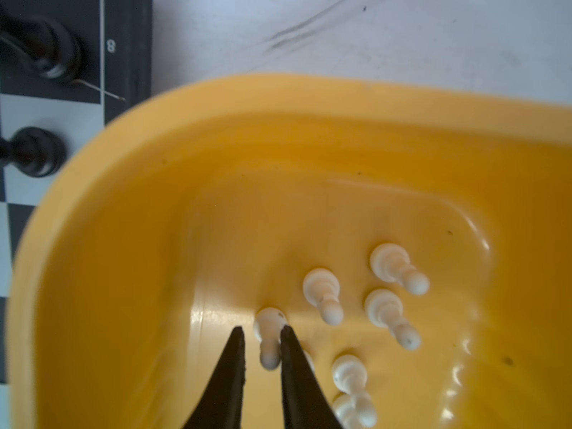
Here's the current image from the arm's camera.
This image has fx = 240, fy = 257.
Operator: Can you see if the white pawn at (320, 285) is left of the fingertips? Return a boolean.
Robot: False
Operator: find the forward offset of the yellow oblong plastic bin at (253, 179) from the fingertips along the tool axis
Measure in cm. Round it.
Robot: 3 centimeters
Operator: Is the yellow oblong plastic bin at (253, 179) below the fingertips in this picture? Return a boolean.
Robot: False
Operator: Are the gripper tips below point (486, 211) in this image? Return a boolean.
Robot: True
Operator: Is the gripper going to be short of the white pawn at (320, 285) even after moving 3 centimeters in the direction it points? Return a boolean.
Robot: False
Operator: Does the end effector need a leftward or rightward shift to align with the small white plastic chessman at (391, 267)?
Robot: Right
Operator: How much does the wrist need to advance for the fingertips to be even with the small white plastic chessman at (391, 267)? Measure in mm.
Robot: 13 millimeters
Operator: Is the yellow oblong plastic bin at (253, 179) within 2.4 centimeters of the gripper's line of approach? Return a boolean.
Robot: False
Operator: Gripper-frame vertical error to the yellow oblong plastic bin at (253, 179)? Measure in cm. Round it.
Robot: Up 5 centimeters
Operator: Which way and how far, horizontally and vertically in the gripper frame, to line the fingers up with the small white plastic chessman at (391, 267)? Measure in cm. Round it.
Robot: Right 5 centimeters and up 2 centimeters
